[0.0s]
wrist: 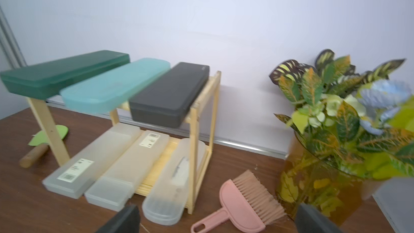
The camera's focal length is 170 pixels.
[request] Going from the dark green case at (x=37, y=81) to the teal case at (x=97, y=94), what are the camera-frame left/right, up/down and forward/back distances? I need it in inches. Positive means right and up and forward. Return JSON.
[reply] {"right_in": 3.4, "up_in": -0.7, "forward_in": -0.1}
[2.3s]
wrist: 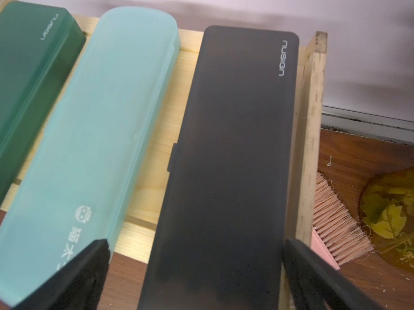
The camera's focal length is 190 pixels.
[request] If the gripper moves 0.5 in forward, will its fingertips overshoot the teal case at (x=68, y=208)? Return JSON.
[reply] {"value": false}
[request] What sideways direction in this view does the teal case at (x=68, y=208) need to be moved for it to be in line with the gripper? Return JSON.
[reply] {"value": "right"}
